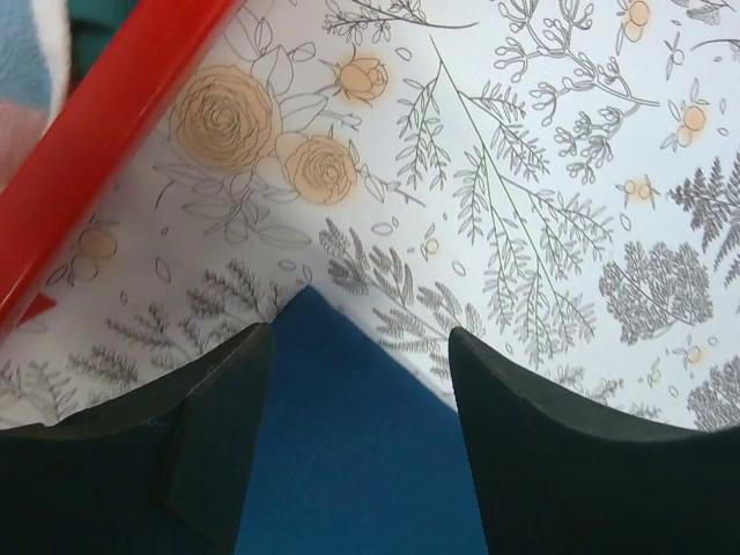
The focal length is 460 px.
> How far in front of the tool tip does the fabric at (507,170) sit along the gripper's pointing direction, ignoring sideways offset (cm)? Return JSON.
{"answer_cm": 8.3}
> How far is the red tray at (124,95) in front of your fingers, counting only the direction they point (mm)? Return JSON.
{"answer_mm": 6}
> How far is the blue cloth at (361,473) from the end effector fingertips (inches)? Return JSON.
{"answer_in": 3.4}
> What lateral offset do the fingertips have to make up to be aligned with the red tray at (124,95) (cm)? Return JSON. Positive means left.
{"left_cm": 4.7}
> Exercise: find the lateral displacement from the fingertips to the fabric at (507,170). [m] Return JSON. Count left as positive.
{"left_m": -0.065}
